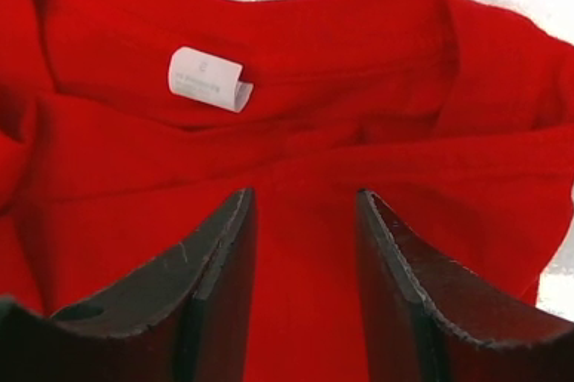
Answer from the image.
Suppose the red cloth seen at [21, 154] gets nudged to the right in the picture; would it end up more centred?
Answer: yes
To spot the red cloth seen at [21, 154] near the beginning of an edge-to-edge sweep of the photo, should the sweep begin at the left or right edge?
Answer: left
